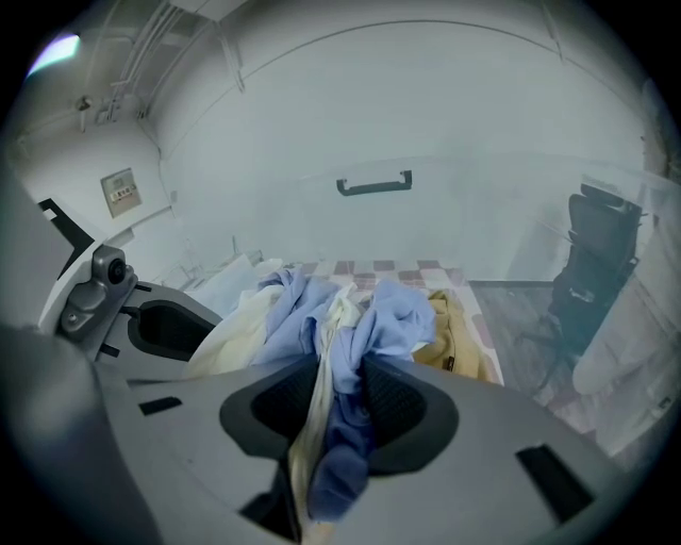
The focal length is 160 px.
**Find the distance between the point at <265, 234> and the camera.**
roughly 581 millimeters

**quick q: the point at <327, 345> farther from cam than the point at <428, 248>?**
no

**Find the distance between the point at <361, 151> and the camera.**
roughly 334 millimeters

